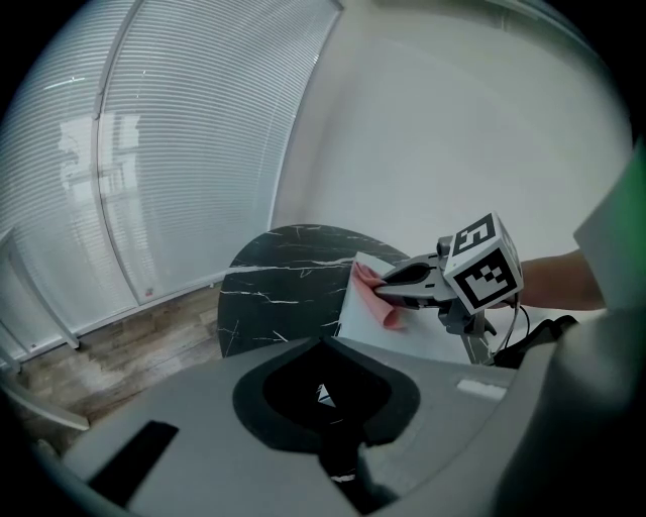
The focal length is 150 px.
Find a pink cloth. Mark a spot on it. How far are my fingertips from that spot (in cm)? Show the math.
Where the fingertips would meet: pixel (332, 329), depth ≈ 11.0 cm
Pink cloth: pixel (366, 279), depth ≈ 24.5 cm
Forward = object depth - fingertip depth = 24.5 - 11.0 = 13.5 cm
Right of the fingertips ≈ 6.6 cm
Down from the fingertips ≈ -2.1 cm
Total distance = √(forward² + right² + down²) = √(13.5² + 6.6² + (-2.1)²) = 15.2 cm
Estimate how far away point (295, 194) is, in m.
1.217
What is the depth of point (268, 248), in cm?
37.9
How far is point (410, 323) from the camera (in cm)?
21.4
